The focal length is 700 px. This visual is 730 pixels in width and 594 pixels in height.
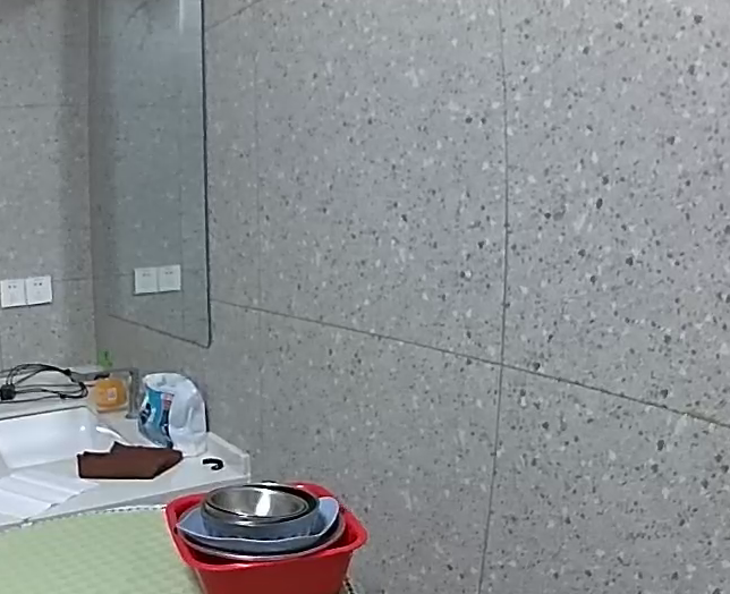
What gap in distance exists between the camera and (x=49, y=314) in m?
2.150

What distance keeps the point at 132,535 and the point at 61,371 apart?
138.0 cm

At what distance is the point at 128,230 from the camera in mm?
1894

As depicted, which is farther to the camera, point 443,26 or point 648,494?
point 443,26

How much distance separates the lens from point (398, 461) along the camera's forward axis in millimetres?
1020

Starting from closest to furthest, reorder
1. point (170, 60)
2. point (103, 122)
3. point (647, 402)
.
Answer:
1. point (647, 402)
2. point (170, 60)
3. point (103, 122)

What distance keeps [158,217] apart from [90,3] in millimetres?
1002

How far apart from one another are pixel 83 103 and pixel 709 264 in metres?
2.084

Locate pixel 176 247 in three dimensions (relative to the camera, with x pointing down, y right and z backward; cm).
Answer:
(-12.5, -44.5, -162.5)

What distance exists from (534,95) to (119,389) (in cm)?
152.1

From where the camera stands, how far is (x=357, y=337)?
108.6 cm

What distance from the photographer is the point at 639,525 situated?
68.9 centimetres

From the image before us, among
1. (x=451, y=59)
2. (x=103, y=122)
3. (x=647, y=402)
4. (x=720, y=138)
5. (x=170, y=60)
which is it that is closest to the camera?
(x=720, y=138)

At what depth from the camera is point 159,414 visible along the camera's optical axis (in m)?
1.526

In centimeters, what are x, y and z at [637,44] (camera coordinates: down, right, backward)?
(-27.1, 28.9, -65.9)

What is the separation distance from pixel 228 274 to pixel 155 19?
0.754m

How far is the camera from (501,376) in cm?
85.4

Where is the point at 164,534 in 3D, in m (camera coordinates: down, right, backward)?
(0.344, -0.289, -0.943)

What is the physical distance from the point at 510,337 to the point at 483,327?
0.045 m

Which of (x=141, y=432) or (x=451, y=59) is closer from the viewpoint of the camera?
(x=451, y=59)

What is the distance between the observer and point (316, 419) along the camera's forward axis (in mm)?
1190

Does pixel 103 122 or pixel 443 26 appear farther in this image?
pixel 103 122

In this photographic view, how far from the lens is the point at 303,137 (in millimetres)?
1169
